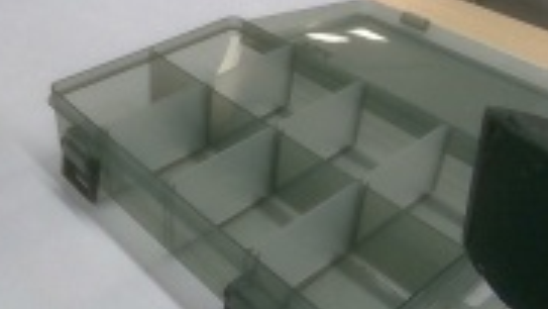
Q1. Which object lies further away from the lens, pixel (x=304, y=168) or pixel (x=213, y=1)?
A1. pixel (x=213, y=1)

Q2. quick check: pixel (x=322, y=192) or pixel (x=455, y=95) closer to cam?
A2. pixel (x=322, y=192)

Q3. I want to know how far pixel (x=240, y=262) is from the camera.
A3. 24.7 centimetres

